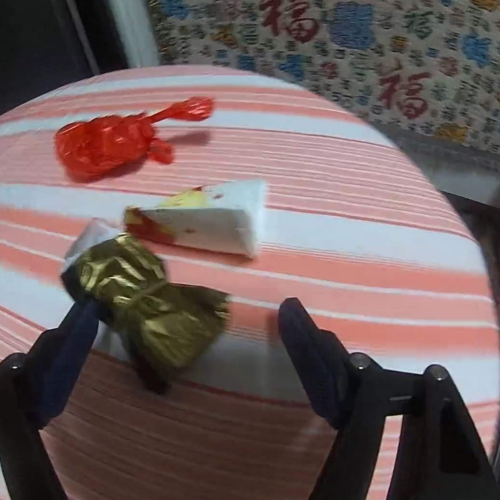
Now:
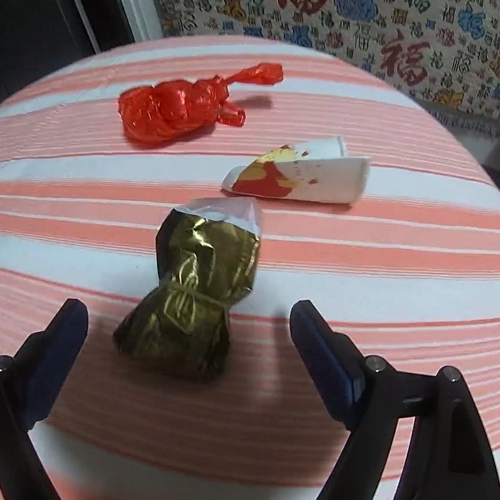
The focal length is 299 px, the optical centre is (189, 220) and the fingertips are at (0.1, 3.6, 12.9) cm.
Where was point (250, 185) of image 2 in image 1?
[138, 229]
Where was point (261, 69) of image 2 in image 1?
[188, 105]
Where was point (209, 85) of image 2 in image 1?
[135, 122]
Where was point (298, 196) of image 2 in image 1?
[187, 243]
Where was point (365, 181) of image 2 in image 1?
[250, 233]
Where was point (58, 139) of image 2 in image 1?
[16, 165]
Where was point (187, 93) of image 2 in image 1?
[114, 129]
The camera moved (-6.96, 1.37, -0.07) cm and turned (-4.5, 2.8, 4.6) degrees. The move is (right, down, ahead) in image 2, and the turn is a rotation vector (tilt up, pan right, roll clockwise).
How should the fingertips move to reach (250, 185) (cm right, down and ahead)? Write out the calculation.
Match in image 1: (138, 229)
Lens distortion: small
Corrected for the turn = (138, 229) rotated by (4.5, -2.8, -4.6) degrees = (123, 210)
Shift in x = 123 - 250 = -127 px
Pixels from centre = 123 - 189 = -66 px
Depth = (focal length * move right - pixels from centre * move ahead) / shift = (299 * (-6.96) - (-66) * (-0.07)) / (-127) = (-2081.04 - 4.62) / (-127) = -2085.66 / (-127) = 16.4 cm
Right of the camera = (x - centre x) * depth / focal length = (250 - 189) * 16.4 / 299 = 3.3 cm
Down from the camera = (y - centre y) * depth / focal length = (185 - 220) * 16.4 / 299 = -1.9 cm
From the fingertips = (right, down, depth) - fingertips = (3.3, -1.9, 16.4) - (0.1, 3.6, 12.9) = (3.2, -5.5, 3.5) cm
Is that point where the fingertips would close? no
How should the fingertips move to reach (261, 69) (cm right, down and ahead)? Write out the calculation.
Match in image 1: (188, 105)
Lens distortion: too large to triangulate
Depth by eye ≈ 19.5 cm
Right of the camera ≈ 5.3 cm
Down from the camera ≈ -11.1 cm
From the fingertips = (right, down, depth) - fingertips = (5.3, -11.1, 19.5) - (0.1, 3.6, 12.9) = (5.2, -14.7, 6.6) cm
Is that point where the fingertips would close? no
